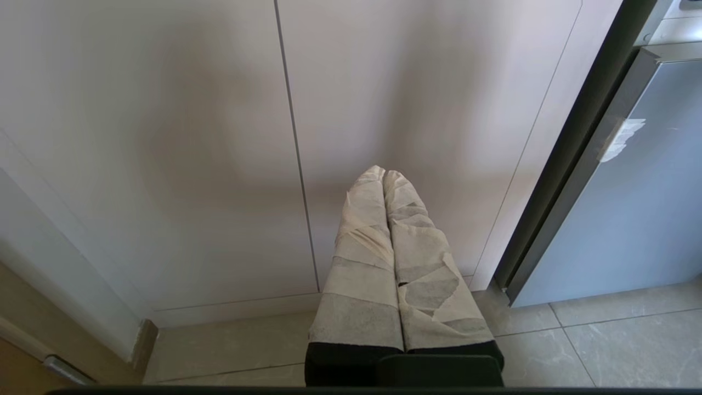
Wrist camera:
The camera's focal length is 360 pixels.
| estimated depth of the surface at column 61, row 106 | 524mm |
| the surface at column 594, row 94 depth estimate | 663mm |
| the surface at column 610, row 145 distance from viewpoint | 652mm |
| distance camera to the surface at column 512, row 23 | 544mm |
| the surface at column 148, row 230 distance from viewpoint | 728mm |
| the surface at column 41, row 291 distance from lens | 625mm |
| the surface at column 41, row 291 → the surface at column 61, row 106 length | 335mm |
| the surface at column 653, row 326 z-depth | 1063mm |
